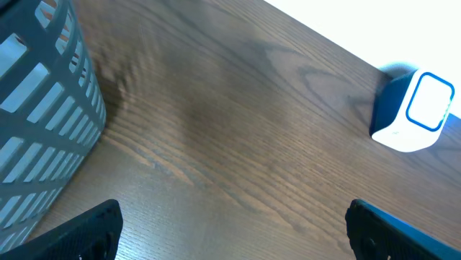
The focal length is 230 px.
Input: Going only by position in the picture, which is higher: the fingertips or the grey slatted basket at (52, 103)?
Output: The grey slatted basket at (52, 103).
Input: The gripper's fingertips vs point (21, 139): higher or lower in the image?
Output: Lower.
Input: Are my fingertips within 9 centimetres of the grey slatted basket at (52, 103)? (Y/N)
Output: N.
